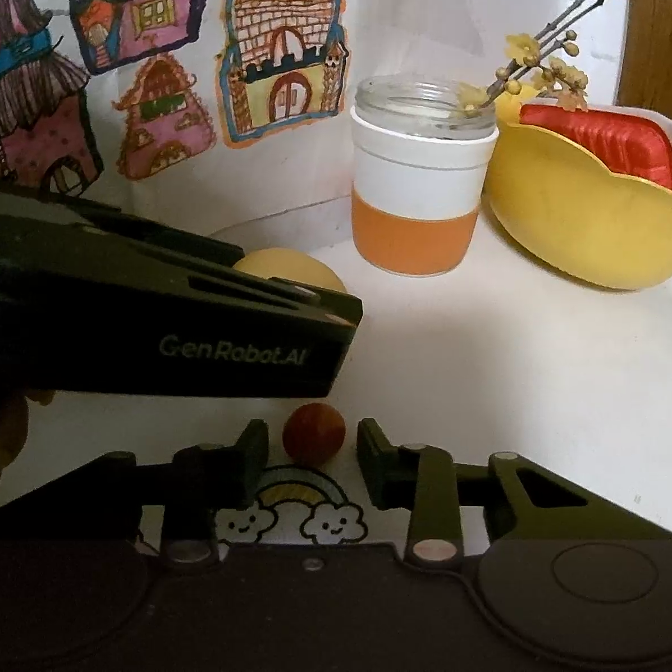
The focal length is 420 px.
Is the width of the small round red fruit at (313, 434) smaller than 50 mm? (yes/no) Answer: Yes.
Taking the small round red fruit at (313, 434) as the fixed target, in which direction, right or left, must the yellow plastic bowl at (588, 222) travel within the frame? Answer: Left.
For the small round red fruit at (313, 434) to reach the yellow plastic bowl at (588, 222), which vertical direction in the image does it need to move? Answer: Up.
